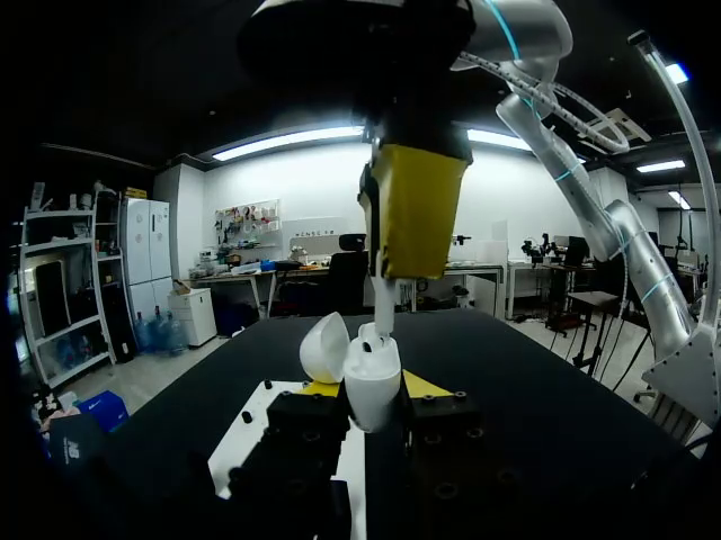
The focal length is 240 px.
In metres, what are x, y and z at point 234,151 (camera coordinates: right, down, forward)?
(-1.930, -1.796, 2.438)

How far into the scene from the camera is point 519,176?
292.9 centimetres

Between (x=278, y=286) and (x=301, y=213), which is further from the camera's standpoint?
(x=301, y=213)

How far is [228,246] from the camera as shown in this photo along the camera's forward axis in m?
3.04

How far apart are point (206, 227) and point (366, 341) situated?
4.10 meters

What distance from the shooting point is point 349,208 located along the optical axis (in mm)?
3020

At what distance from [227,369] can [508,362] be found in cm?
50.5

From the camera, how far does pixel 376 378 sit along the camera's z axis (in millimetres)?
96

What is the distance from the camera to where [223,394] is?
0.28 m

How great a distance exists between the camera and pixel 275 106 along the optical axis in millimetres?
2317

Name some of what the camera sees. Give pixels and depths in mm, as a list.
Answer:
- case (372,381): 95 mm

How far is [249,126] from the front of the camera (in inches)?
94.05

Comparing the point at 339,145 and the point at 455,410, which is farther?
the point at 339,145

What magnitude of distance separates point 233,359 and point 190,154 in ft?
12.69

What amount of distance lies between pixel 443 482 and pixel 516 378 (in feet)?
1.09

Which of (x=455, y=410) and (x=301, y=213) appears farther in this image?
(x=301, y=213)

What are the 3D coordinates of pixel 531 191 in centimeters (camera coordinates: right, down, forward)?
(240.3, -142.9, 294.2)

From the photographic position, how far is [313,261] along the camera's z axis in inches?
118.01
